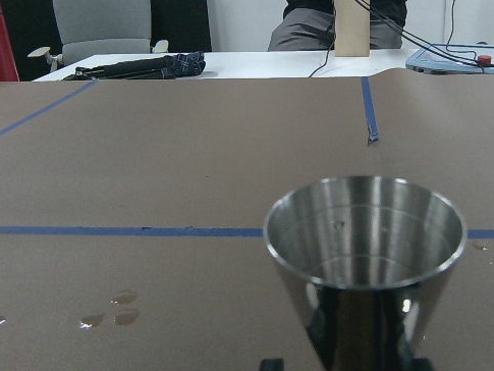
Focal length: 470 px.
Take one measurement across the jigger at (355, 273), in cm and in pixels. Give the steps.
Actual size: about 3.7 cm
Endpoints: (279, 273), (448, 273)
Size in pixels = 448 - 279 = 169 px
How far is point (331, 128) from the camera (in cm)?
49.9
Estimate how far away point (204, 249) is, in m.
0.306
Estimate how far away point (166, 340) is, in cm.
23.4
